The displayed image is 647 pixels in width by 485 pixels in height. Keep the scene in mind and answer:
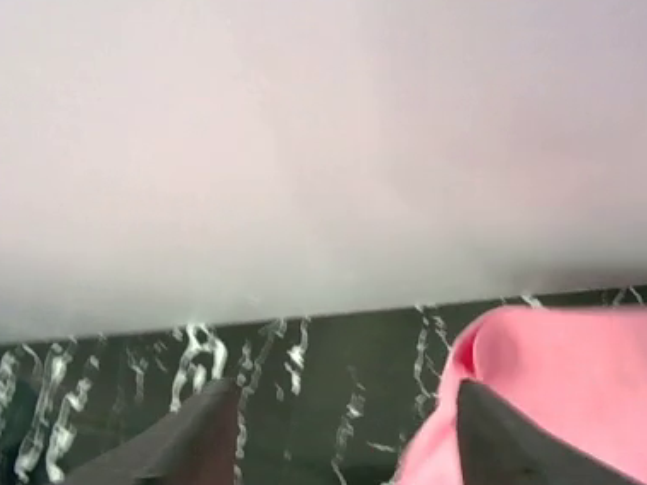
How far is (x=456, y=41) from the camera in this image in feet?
0.510

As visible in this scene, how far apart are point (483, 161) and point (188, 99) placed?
8.7 centimetres

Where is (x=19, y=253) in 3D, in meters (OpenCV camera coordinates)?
(-0.151, 0.006, 0.339)

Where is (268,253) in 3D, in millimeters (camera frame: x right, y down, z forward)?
(-24, 5, 296)

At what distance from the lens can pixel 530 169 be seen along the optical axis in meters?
0.203

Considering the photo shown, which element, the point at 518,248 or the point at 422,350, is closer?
the point at 518,248

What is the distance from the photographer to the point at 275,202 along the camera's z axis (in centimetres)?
24.7

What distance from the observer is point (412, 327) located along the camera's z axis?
1.108ft

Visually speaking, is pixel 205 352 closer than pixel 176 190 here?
No

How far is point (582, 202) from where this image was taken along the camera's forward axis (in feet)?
0.715

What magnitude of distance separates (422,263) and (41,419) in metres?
0.361

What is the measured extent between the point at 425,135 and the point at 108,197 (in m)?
0.131

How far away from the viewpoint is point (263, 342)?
0.396 meters

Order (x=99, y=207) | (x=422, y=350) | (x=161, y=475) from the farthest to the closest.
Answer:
1. (x=422, y=350)
2. (x=99, y=207)
3. (x=161, y=475)

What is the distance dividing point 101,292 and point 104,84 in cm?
22.3

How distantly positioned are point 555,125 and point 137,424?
0.352 metres

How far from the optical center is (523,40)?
0.152m

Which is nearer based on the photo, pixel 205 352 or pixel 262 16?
pixel 262 16

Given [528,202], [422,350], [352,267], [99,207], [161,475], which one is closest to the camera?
[161,475]

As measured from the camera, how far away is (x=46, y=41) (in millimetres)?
175

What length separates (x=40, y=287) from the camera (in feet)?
1.290

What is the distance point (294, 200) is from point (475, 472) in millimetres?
138

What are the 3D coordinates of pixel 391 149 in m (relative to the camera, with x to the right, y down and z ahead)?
(0.020, -0.027, 0.202)
